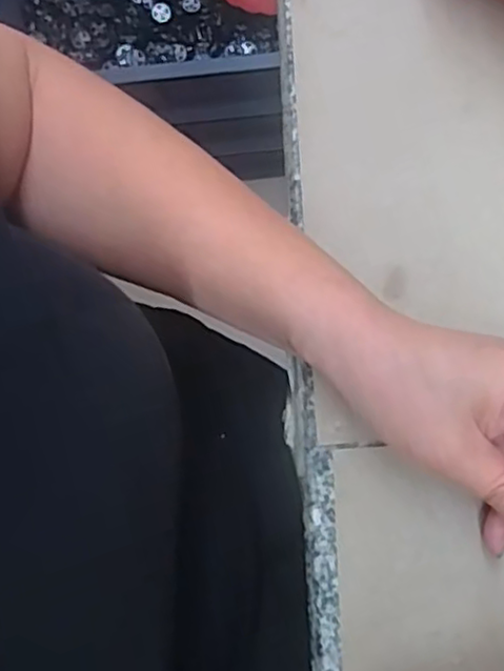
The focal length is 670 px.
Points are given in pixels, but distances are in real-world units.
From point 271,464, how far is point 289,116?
0.236m

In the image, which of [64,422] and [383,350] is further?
[383,350]

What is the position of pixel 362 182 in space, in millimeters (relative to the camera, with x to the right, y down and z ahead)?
(60, -82, 349)

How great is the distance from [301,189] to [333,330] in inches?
4.16

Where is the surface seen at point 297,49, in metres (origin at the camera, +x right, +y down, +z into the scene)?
(0.026, -0.165, 0.373)

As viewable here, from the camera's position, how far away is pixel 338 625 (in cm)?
31.7

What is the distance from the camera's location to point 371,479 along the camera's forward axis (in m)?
0.324

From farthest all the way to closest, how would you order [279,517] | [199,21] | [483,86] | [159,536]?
[199,21] → [279,517] → [483,86] → [159,536]

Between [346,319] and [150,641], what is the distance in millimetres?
133

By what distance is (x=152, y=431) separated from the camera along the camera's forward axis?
10.11 inches

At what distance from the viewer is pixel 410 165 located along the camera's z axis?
34.4 cm

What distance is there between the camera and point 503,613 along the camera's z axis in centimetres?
30.1

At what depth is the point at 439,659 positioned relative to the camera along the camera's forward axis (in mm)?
305

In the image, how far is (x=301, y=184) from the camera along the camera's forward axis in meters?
0.357

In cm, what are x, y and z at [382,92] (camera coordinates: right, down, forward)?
(7.2, -13.6, 35.5)

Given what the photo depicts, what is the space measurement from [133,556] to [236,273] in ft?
0.392

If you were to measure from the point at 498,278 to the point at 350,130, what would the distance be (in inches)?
4.47

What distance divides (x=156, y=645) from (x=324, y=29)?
0.314 metres

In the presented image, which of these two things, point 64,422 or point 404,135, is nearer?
point 64,422

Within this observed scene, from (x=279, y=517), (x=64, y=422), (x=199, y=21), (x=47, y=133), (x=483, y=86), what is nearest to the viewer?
(x=64, y=422)

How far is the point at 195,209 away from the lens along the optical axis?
0.301 metres

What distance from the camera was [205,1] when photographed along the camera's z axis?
972mm
